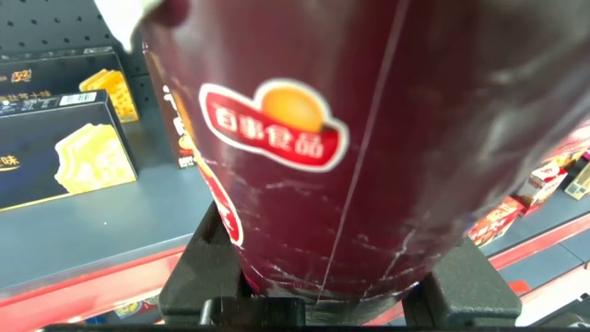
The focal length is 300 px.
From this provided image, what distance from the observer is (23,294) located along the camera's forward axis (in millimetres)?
257

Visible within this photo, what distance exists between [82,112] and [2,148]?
77 mm

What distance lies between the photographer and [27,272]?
267 mm

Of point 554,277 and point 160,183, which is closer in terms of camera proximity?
point 160,183

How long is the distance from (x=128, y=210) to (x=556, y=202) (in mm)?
1053

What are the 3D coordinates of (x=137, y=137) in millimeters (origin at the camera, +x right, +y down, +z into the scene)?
(-220, -45, 418)

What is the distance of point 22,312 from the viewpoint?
259 millimetres

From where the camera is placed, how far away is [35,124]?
27.4cm

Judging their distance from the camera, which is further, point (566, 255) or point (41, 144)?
point (566, 255)

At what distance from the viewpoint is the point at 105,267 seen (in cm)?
27.6

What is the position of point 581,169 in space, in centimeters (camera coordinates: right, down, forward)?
(80.3, -0.2, 83.5)

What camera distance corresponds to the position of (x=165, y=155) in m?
0.393

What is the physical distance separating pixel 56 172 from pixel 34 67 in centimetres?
15.5

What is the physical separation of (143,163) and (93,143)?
78 mm

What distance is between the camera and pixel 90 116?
0.289 m

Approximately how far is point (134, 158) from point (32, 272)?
145 mm

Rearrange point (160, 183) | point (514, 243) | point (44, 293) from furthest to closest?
point (514, 243) > point (160, 183) > point (44, 293)

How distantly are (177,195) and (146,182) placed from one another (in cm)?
4.7

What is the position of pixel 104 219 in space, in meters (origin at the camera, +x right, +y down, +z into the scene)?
(-0.199, 0.052, 0.312)

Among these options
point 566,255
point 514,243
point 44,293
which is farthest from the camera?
point 566,255

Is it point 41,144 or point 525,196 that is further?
point 525,196

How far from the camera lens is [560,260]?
3.148ft

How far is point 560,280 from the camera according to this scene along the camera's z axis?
899mm
